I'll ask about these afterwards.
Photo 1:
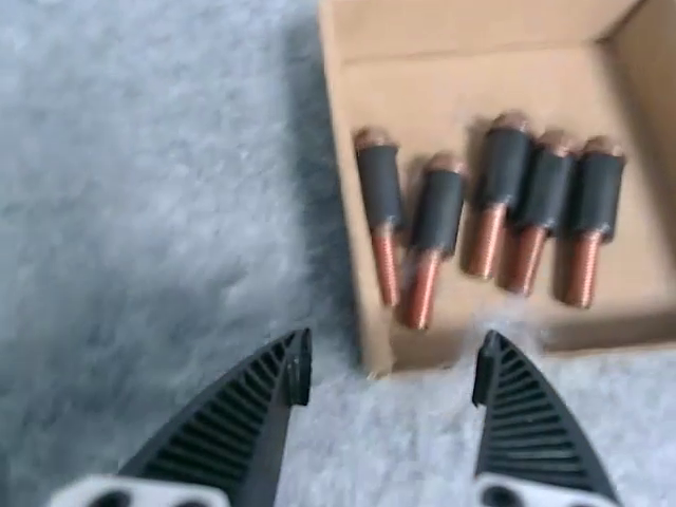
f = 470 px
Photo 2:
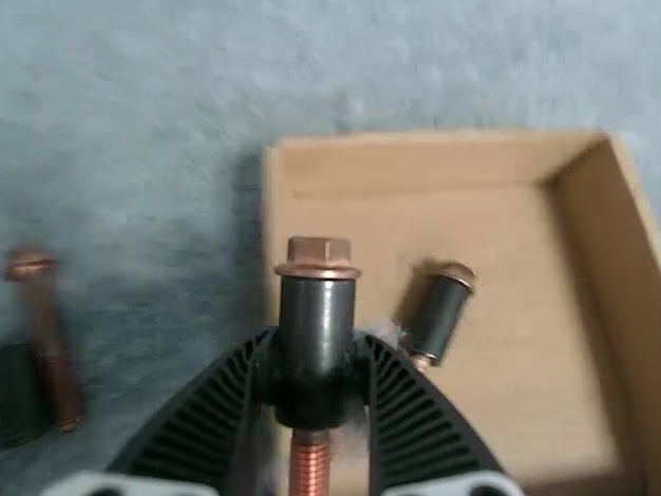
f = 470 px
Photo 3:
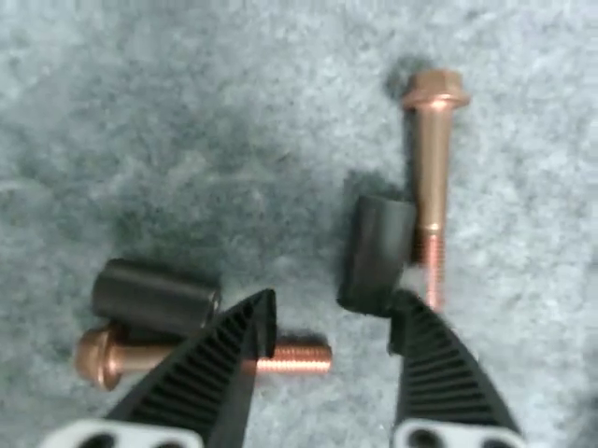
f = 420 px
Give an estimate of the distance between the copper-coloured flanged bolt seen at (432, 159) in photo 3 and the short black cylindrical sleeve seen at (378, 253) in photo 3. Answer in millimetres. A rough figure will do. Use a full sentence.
Measured in 3D, the distance from the copper-coloured flanged bolt seen at (432, 159) in photo 3 to the short black cylindrical sleeve seen at (378, 253) in photo 3 is 32 mm.

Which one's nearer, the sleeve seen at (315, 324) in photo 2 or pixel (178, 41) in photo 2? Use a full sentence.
Weighing the sleeve seen at (315, 324) in photo 2 against pixel (178, 41) in photo 2 for camera distance, the nearer is the sleeve seen at (315, 324) in photo 2.

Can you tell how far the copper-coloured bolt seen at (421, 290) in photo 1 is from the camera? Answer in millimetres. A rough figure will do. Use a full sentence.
Measured from the camera, the copper-coloured bolt seen at (421, 290) in photo 1 is 178 mm away.

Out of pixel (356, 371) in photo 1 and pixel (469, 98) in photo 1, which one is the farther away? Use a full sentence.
Comparing how far pixel (356, 371) in photo 1 and pixel (469, 98) in photo 1 are from the camera, the farther is pixel (469, 98) in photo 1.

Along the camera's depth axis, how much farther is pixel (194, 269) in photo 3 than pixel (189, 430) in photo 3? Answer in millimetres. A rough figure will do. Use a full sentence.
The depth of pixel (194, 269) in photo 3 exceeds that of pixel (189, 430) in photo 3 by 54 mm.

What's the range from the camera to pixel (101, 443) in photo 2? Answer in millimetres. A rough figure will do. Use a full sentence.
The camera sees pixel (101, 443) in photo 2 at a depth of 183 mm.

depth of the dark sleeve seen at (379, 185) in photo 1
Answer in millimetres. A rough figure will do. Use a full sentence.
The estimated depth of the dark sleeve seen at (379, 185) in photo 1 from the camera is 186 mm.

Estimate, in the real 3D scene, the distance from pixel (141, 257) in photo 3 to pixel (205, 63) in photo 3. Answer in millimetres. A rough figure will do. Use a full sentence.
The straight-line distance between pixel (141, 257) in photo 3 and pixel (205, 63) in photo 3 is 63 mm.

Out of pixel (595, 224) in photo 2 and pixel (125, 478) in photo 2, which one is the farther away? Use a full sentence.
Comparing pixel (125, 478) in photo 2 and pixel (595, 224) in photo 2, the more distant object is pixel (595, 224) in photo 2.

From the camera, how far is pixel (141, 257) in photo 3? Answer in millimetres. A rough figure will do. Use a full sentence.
The camera is separated from pixel (141, 257) in photo 3 by 131 mm.

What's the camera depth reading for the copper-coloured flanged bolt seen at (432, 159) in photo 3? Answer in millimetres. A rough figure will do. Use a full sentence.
Judging by eye, the copper-coloured flanged bolt seen at (432, 159) in photo 3 is 123 mm from the camera.

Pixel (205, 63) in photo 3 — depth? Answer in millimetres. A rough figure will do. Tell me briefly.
The depth of pixel (205, 63) in photo 3 is 131 mm.

